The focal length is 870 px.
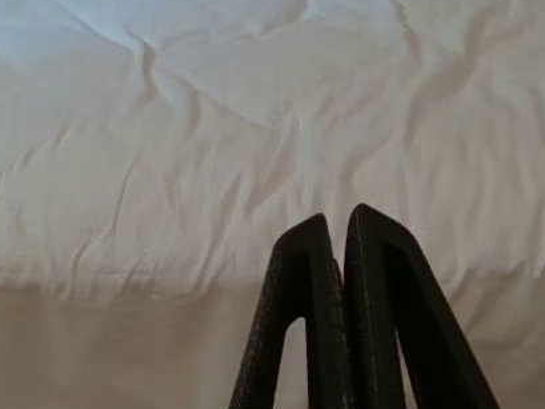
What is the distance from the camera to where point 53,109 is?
2.534 ft

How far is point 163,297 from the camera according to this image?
65.4 cm

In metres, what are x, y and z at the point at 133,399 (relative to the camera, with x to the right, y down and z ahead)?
(-0.119, 0.164, 0.711)

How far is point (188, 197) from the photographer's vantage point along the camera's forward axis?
682 mm

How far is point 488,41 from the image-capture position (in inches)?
33.61

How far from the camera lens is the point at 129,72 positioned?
2.688 ft

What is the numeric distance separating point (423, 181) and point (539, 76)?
0.193m

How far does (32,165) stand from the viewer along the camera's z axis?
71.5 centimetres

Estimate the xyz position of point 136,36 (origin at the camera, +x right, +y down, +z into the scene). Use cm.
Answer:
(-13.9, -16.5, 87.4)

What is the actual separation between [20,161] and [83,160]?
53 millimetres

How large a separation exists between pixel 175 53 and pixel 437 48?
25.1cm

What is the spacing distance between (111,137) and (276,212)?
6.75 inches

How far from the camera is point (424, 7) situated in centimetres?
91.4

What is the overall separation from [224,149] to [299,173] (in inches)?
2.75

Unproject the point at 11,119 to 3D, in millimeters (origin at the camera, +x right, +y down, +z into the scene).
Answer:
(-233, -74, 762)

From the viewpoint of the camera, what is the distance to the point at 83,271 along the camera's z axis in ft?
2.140

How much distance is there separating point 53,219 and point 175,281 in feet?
0.362

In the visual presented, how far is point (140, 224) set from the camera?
667mm
